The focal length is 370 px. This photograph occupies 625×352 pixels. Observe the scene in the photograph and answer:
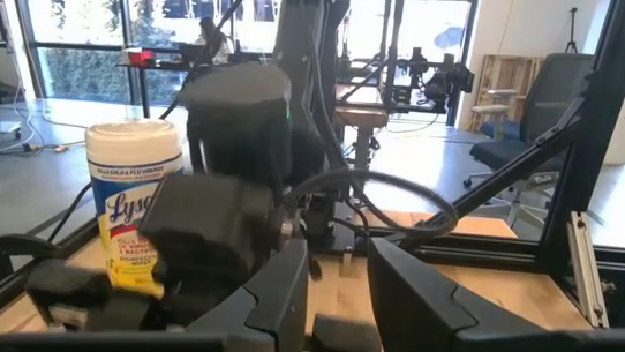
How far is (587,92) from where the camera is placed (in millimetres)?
479

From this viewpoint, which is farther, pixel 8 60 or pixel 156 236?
pixel 8 60

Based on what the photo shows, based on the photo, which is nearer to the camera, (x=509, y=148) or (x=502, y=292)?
(x=502, y=292)

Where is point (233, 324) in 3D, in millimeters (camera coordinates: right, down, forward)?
(-13, 24, 59)

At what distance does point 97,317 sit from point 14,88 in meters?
5.578

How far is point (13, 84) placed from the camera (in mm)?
4373

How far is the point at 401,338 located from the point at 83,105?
570.7 centimetres

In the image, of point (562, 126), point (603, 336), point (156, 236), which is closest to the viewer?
point (603, 336)

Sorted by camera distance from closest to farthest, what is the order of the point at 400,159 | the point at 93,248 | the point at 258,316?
the point at 258,316
the point at 93,248
the point at 400,159

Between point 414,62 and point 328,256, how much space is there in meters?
2.145

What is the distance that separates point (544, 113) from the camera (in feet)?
8.067

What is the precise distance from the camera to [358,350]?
168 mm

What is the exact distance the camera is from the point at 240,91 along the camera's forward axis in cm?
20.4

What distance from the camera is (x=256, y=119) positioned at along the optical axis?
20.1 cm

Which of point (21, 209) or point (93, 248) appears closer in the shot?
point (93, 248)

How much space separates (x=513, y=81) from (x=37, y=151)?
16.399 feet

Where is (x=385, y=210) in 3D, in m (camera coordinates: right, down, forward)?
(0.151, 0.072, 0.772)

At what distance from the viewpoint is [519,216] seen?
7.954 feet

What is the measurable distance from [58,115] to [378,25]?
3836 millimetres

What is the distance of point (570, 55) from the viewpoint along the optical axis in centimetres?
238.2

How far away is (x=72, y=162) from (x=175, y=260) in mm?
3851

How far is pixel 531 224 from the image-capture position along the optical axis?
2.365 metres

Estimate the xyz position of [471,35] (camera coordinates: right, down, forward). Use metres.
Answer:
(1.736, -1.540, 4.123)
